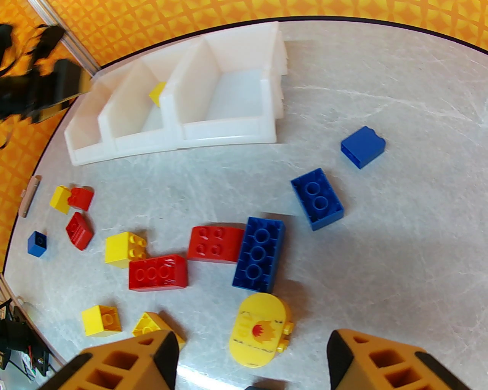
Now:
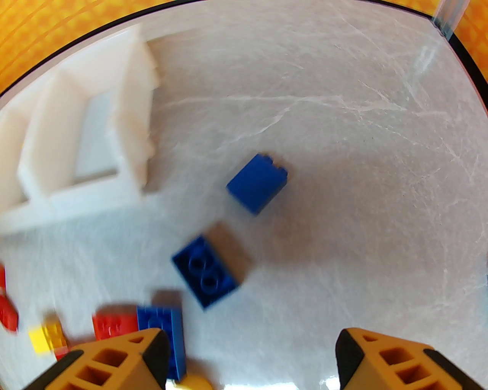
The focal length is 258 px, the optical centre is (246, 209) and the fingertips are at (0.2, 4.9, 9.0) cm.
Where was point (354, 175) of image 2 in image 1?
[432, 156]
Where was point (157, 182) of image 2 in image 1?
[282, 136]
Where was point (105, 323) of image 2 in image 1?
[207, 233]
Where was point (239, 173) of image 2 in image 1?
[351, 136]
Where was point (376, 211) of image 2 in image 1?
[447, 184]
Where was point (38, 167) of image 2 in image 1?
[179, 100]
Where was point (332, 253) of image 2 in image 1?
[414, 207]
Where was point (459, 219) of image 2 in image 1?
out of view
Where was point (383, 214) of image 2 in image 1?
[453, 188]
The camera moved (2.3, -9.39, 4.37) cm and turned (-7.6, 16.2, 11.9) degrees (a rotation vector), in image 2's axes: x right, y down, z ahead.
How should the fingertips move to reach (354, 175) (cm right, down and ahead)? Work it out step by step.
Same point in image 1: (432, 156)
Lens distortion: too large to triangulate
Depth by eye ≈ 20.8 cm
Right of the camera ≈ 9.4 cm
Down from the camera ≈ -3.0 cm
Offset = (right, down, depth) − fingertips = (9.4, -3.0, 20.8) − (0.2, 4.9, 9.0) = (9.2, -7.9, 11.8) cm
Would closing now pinch that exact spot? no
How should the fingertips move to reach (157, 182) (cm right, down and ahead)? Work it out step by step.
Same point in image 1: (282, 136)
Lens distortion: small
With the camera's turn undone = (282, 136) rotated by (7.6, -16.2, -11.9) degrees = (188, 98)
Parallax in y = 98 − 182 = -84 px
Pixels from centre = 98 − 209 = -111 px
Depth = (focal length × move down − pixels from centre × move ahead) ÷ parallax = (258 × (-9.39) − (-111) × 4.37) ÷ (-84) = (-2422.62 − (-485.07)) ÷ (-84) = -1937.55 ÷ (-84) = 23.1 cm
Right of the camera ≈ -8.5 cm
Down from the camera ≈ -2.5 cm
Offset = (right, down, depth) − fingertips = (-8.5, -2.5, 23.1) − (0.2, 4.9, 9.0) = (-8.7, -7.4, 14.1) cm
Would closing now pinch that exact spot? no
